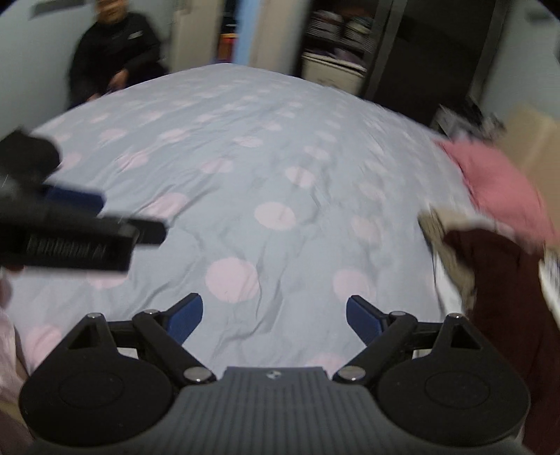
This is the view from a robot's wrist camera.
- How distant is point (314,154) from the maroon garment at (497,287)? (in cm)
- 50.8 cm
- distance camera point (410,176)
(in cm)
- 70.3 cm
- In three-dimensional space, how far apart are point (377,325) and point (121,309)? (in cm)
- 29.8 cm
